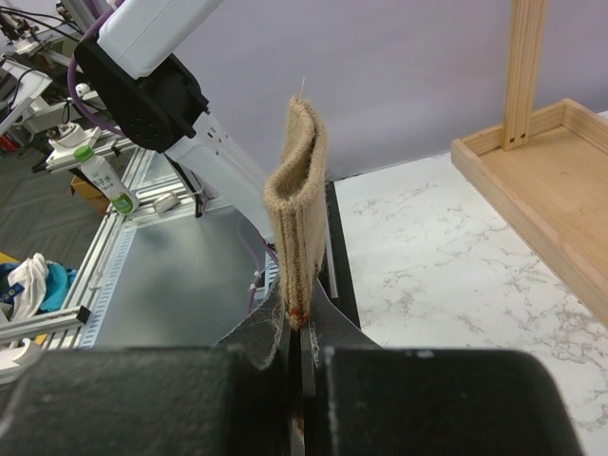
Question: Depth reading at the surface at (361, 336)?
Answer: About 0.085 meters

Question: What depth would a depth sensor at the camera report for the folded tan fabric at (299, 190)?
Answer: About 0.080 meters

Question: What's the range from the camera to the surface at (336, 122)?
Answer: About 0.784 meters

